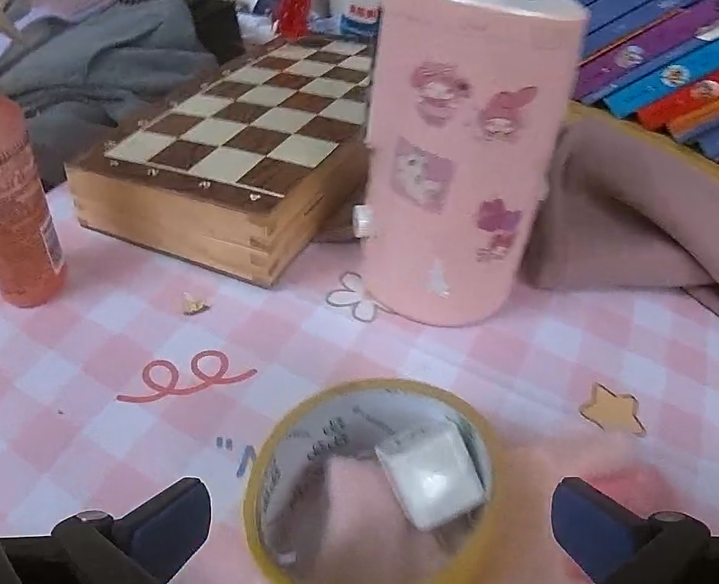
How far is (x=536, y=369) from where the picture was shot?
0.886 feet

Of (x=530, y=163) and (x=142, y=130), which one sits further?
(x=142, y=130)

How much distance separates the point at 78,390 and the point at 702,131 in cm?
46.7

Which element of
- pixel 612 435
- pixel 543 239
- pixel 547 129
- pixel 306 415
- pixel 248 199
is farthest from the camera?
pixel 543 239

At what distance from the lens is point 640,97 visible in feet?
1.32

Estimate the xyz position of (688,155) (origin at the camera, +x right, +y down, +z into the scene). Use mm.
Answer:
(262, -116, 394)

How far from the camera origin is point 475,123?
21.2 cm

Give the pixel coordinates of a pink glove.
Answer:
(611, 482)

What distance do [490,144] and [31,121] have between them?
328mm

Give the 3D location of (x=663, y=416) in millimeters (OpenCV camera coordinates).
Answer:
(153, 60, 253)

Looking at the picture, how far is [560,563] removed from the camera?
0.19m

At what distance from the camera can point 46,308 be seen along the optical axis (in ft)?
0.91

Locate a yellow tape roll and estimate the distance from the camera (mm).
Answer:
(374,496), 189 mm

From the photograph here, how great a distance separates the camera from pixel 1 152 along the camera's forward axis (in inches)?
8.69

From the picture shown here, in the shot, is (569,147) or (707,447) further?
(569,147)

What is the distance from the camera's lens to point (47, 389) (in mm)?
240

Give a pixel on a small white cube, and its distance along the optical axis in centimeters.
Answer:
(432,470), 17.6 centimeters

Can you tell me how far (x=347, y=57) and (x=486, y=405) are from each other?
30.7 cm

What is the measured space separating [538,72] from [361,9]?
1.066 ft

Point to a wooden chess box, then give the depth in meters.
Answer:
[221, 162], 0.298 meters

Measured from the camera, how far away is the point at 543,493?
20.3cm
